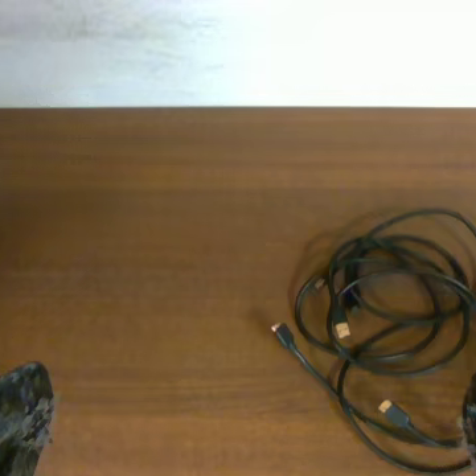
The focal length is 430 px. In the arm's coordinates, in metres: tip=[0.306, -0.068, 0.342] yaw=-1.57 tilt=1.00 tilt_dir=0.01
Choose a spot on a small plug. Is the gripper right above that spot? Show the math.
Small plug: at (282, 331)
Where the gripper would land: (270, 471)
Gap right in the image ≈ 0.012 m
Gap up in the image ≈ 0.132 m
Image right, in the arm's axes = (cos(yaw), sin(yaw)) = (cos(-1.57), sin(-1.57)) = (0.001, -1.000)
Image up, in the arm's axes = (-sin(yaw), cos(yaw)) = (1.000, 0.001)
Move = gap right × image right + gap up × image up = 0.012 × (0.001, -1.000) + 0.132 × (1.000, 0.001) = (0.132, -0.012) m
New position = tip + move = (0.306, -0.068) + (0.132, -0.012) = (0.438, -0.080) m
Length of the move = √(0.132² + (-0.012)²) = 0.133 m
Lined up (within 0.02 m)? 0.133 ≥ 0.02, so no
